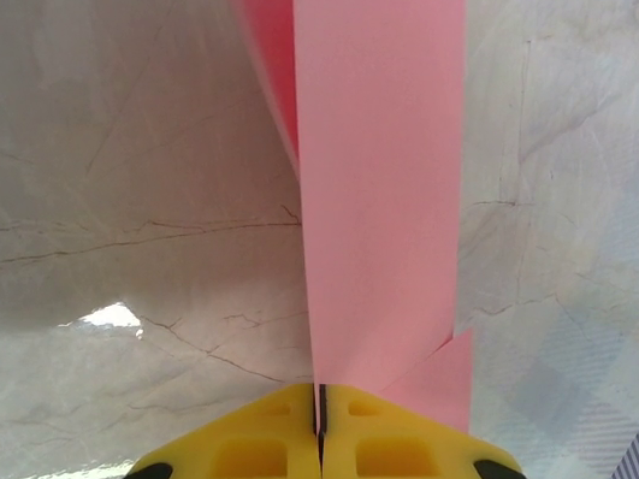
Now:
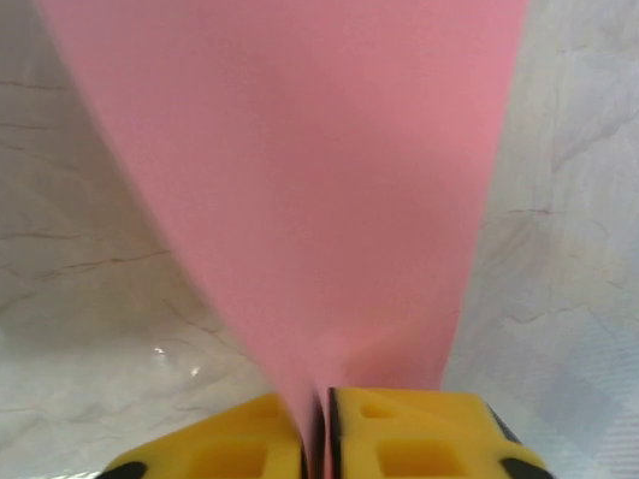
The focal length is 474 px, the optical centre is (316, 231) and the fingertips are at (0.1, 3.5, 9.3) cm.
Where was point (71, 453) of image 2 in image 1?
[18, 456]
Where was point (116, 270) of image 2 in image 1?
[61, 263]
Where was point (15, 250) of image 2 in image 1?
out of view
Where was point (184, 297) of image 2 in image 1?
[138, 292]
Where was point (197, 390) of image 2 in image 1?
[154, 387]
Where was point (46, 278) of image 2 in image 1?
out of view
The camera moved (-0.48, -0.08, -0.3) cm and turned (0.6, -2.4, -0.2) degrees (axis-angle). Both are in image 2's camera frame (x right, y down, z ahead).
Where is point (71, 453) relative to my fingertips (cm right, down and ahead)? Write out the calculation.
In image 1: (18, 456)
Lens distortion: small
With the camera's turn undone = (18, 456) rotated by (-0.6, 2.4, 0.2) degrees = (43, 455)
Parallax in x = 43 - 71 = -28 px
Pixels from centre = 43 - 316 = -273 px
Depth = (focal length * move right - pixels from centre * move ahead) / parallax = (474 * (-0.48) - (-273) * (-0.3)) / (-28) = (-227.52 - 81.9) / (-28) = -309.42 / (-28) = 11.1 cm
Right of the camera = (x - centre x) * depth / focal length = (71 - 316) * 11.1 / 474 = -5.7 cm
Down from the camera = (y - centre y) * depth / focal length = (453 - 231) * 11.1 / 474 = 5.2 cm
From the fingertips = (right, down, depth) - fingertips = (-5.7, 5.2, 11.1) - (0.1, 3.5, 9.3) = (-5.8, 1.7, 1.8) cm
Would closing now pinch that exact spot? no
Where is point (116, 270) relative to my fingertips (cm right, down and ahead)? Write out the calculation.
In image 1: (61, 263)
Lens distortion: small
With the camera's turn undone = (61, 263) rotated by (-0.6, 2.4, 0.2) degrees = (86, 266)
Parallax in x = 86 - 116 = -30 px
Pixels from centre = 86 - 316 = -230 px
Depth = (focal length * move right - pixels from centre * move ahead) / parallax = (474 * (-0.48) - (-230) * (-0.3)) / (-30) = (-227.52 - 69) / (-30) = -296.52 / (-30) = 9.9 cm
Right of the camera = (x - centre x) * depth / focal length = (116 - 316) * 9.9 / 474 = -4.2 cm
Down from the camera = (y - centre y) * depth / focal length = (270 - 231) * 9.9 / 474 = 0.8 cm
From the fingertips = (right, down, depth) - fingertips = (-4.2, 0.8, 9.9) - (0.1, 3.5, 9.3) = (-4.3, -2.7, 0.6) cm
Would closing now pinch that exact spot? no
